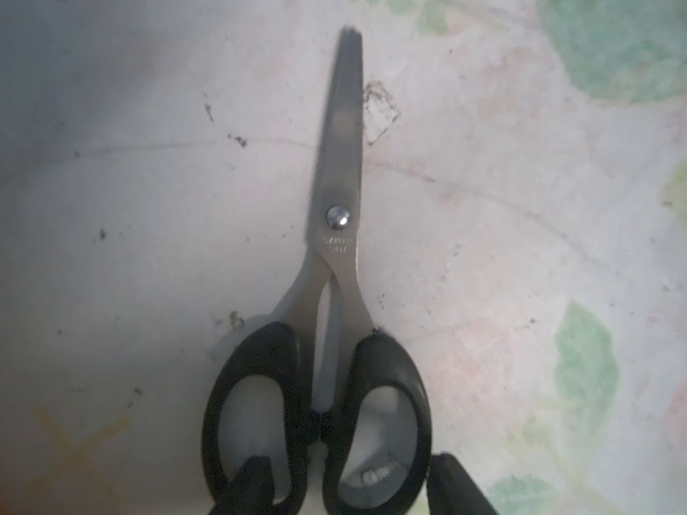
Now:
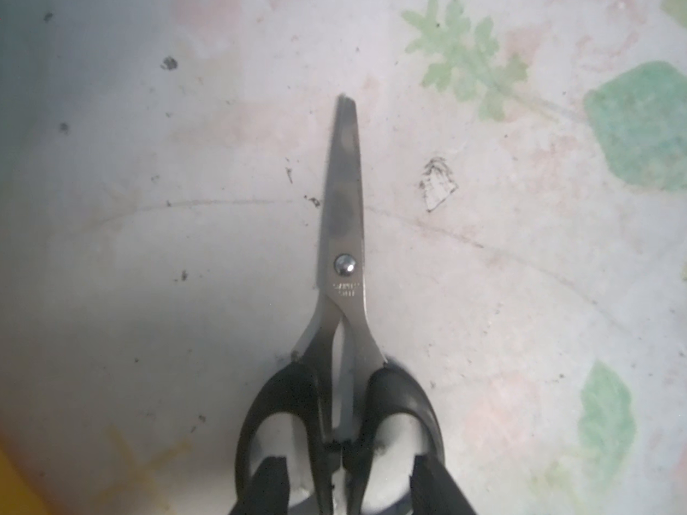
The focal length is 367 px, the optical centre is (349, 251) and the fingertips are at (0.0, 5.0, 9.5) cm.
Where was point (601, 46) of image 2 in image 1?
out of view
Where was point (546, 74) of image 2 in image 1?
out of view
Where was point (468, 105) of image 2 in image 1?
[405, 18]
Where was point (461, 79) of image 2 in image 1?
out of view
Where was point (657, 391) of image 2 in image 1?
[640, 331]
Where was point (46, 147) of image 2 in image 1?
out of view
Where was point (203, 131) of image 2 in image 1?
[108, 68]
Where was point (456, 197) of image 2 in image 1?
[400, 125]
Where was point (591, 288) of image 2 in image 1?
[559, 220]
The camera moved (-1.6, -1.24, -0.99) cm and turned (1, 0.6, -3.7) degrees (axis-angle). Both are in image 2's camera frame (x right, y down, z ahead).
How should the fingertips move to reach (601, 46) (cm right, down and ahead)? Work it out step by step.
Same point in image 1: out of view, so can't triangulate
Depth by eye: about 9.7 cm
Right of the camera: about 6.6 cm
Down from the camera: about -5.1 cm
Offset = (right, down, depth) - fingertips = (6.6, -5.1, 9.7) - (0.0, 5.0, 9.5) = (6.6, -10.1, 0.2) cm
Would closing now pinch that exact spot? no
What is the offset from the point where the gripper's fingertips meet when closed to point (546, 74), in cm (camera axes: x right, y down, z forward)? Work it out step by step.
Same point in image 1: out of view, so can't triangulate
Depth by eye: about 9.7 cm
Right of the camera: about 5.2 cm
Down from the camera: about -4.4 cm
Offset = (right, down, depth) - fingertips = (5.2, -4.4, 9.7) - (0.0, 5.0, 9.5) = (5.2, -9.4, 0.2) cm
Would closing now pinch that exact spot? no
